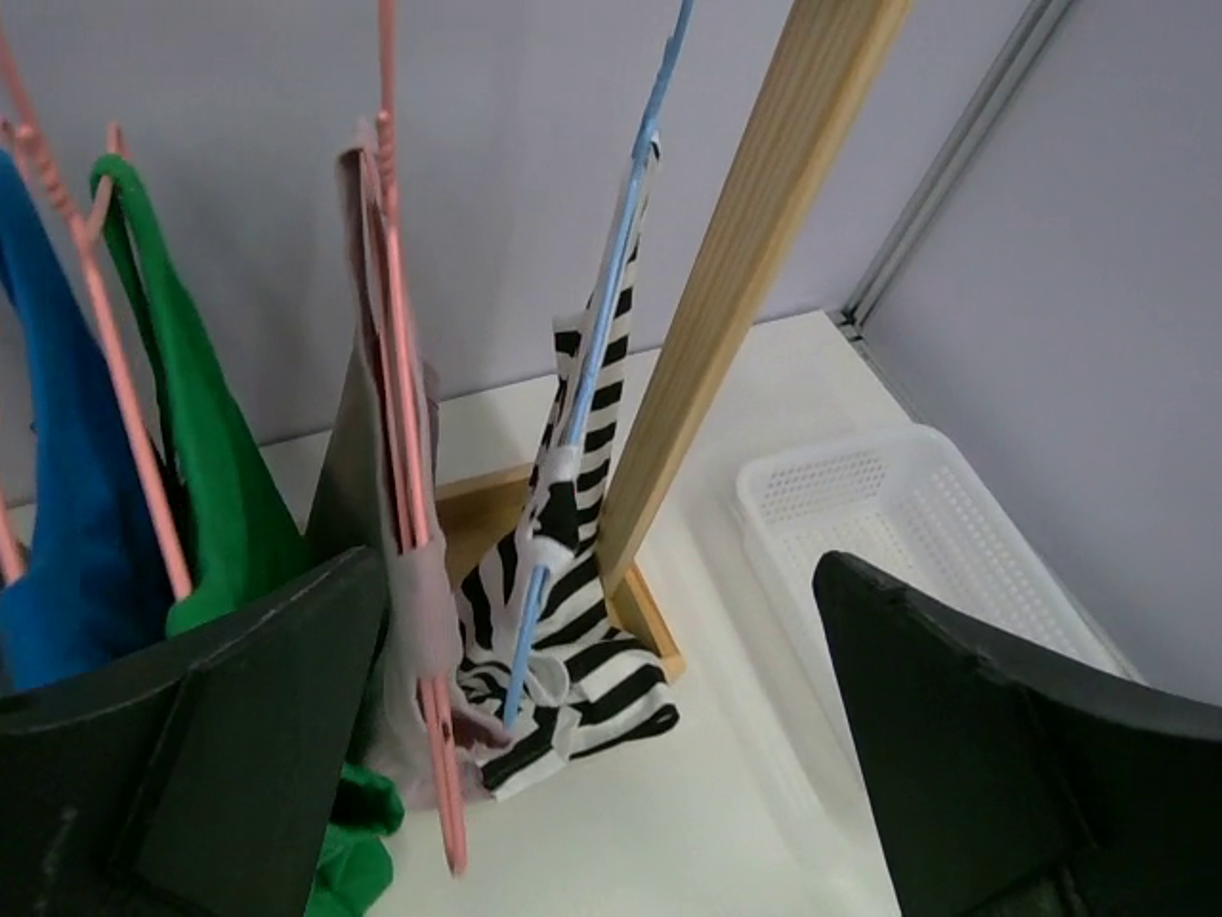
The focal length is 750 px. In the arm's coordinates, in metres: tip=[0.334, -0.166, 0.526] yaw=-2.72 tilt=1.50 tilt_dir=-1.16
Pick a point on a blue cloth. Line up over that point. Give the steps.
Blue cloth: at (90, 600)
Going straight down, the gripper lands at: (467, 888)
Offset right in the picture ≈ -0.146 m
Offset up in the picture ≈ 0.031 m
Picture right, in the arm's axes = (cos(yaw), sin(yaw)) = (cos(-2.72), sin(-2.72)) = (-0.912, -0.409)
Picture up, in the arm's axes = (-sin(yaw), cos(yaw)) = (0.409, -0.912)
Move = offset right × picture right + offset up × picture up = -0.146 × (-0.912, -0.409) + 0.031 × (0.409, -0.912) = (0.146, 0.031) m
Goal = tip + move = (0.334, -0.166) + (0.146, 0.031) = (0.480, -0.135) m
Distance to move = √(0.146² + 0.031²) = 0.149 m
Lined up to begin with (within 0.02 m)? 0.149 ≥ 0.02, so no
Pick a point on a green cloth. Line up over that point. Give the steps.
Green cloth: at (235, 553)
Going straight down, the gripper lands at: (467, 888)
Offset right in the picture ≈ -0.115 m
Offset up in the picture ≈ 0.065 m
Picture right, in the arm's axes = (cos(yaw), sin(yaw)) = (cos(-2.72), sin(-2.72)) = (-0.912, -0.409)
Picture up, in the arm's axes = (-sin(yaw), cos(yaw)) = (0.409, -0.912)
Move = offset right × picture right + offset up × picture up = -0.115 × (-0.912, -0.409) + 0.065 × (0.409, -0.912) = (0.131, -0.012) m
Goal = tip + move = (0.334, -0.166) + (0.131, -0.012) = (0.465, -0.178) m
Distance to move = √(0.131² + (-0.012)²) = 0.132 m
Lined up to begin with (within 0.02 m)? 0.132 ≥ 0.02, so no
